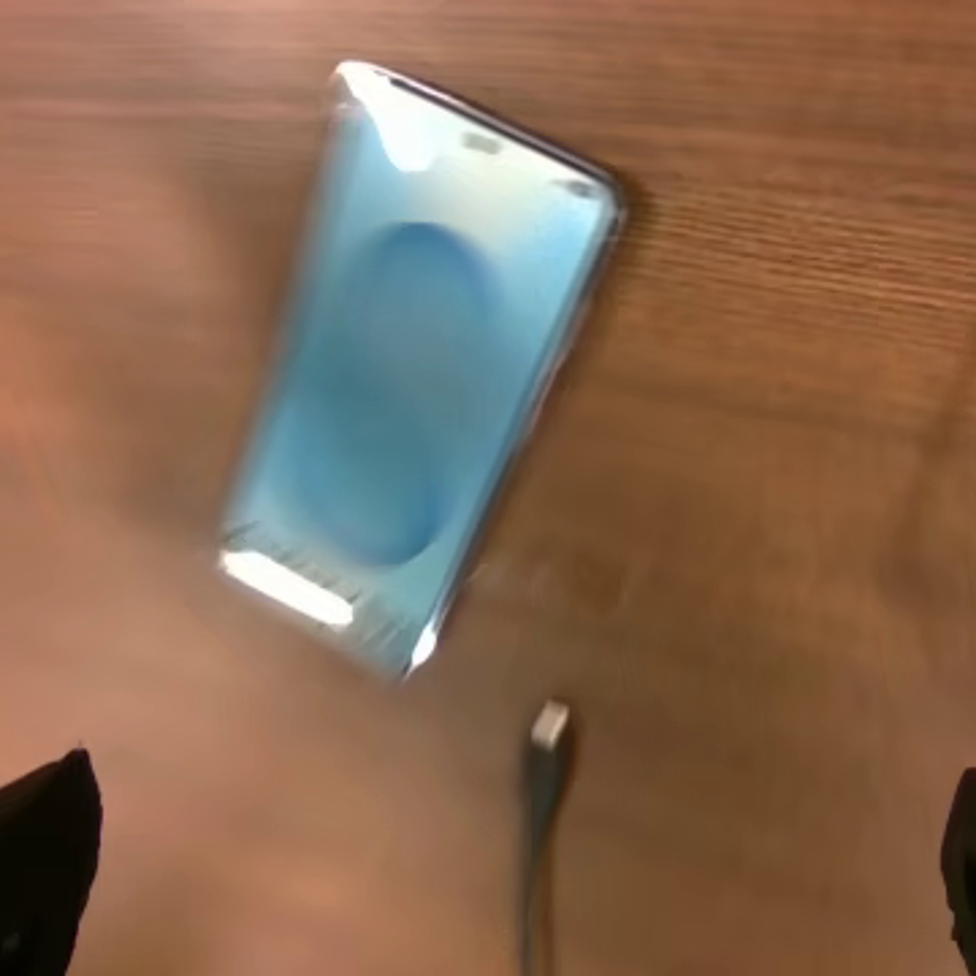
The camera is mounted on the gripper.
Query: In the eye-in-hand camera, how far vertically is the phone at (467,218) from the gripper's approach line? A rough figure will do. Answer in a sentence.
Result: In the wrist camera image, the vertical offset of the phone from the gripper's pointing line is 0.04 m up.
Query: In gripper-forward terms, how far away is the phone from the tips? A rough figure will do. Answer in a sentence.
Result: The axial distance from the jaws to the phone is 0.14 m.
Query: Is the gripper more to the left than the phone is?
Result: No.
